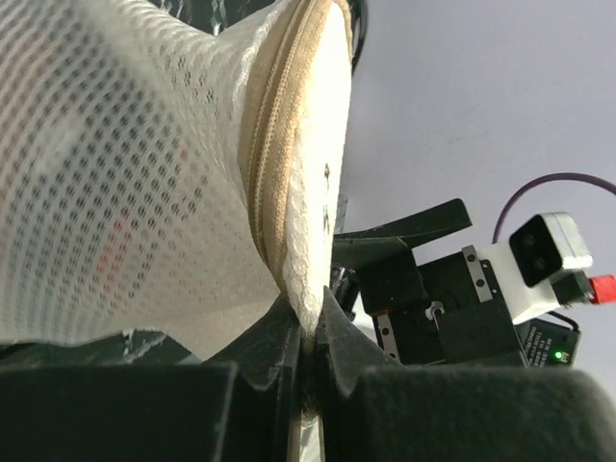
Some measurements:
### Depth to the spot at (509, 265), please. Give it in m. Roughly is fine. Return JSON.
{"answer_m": 0.30}

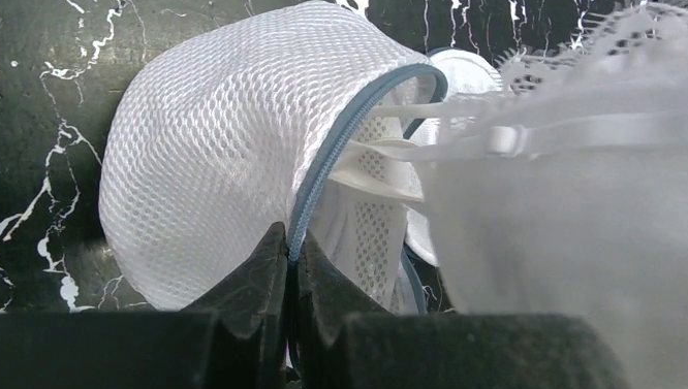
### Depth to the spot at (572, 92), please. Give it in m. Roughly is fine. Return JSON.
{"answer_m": 0.11}

